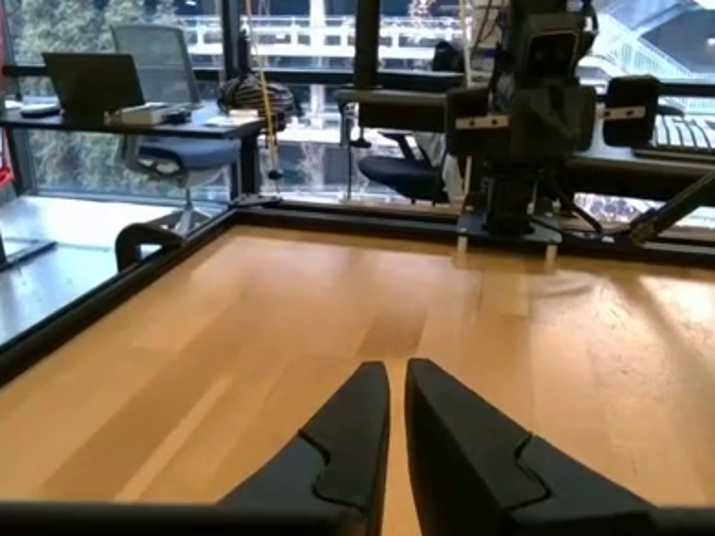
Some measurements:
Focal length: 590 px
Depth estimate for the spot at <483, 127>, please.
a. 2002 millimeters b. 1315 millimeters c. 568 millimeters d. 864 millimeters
c. 568 millimeters
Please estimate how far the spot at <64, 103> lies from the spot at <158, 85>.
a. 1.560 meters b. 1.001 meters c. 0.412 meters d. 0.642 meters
c. 0.412 meters
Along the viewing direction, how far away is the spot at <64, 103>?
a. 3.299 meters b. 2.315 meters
b. 2.315 meters
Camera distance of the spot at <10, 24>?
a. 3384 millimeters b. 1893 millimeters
a. 3384 millimeters
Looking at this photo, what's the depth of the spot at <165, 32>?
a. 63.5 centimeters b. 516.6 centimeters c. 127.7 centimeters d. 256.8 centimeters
d. 256.8 centimeters
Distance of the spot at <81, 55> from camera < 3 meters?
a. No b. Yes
b. Yes
